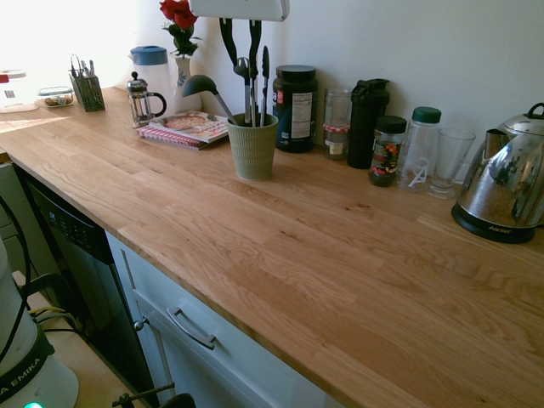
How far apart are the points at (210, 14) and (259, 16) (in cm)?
10.3
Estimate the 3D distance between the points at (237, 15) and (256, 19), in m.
0.04
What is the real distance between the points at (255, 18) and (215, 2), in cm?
8.4
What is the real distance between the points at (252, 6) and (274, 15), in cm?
4.6
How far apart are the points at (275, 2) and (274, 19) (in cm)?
2.9
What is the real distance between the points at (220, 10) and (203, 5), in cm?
3.6
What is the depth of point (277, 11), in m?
0.64
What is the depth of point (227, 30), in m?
0.69
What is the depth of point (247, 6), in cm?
64.5
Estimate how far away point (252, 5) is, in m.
0.64
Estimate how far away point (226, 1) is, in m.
0.65
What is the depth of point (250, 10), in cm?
64.9
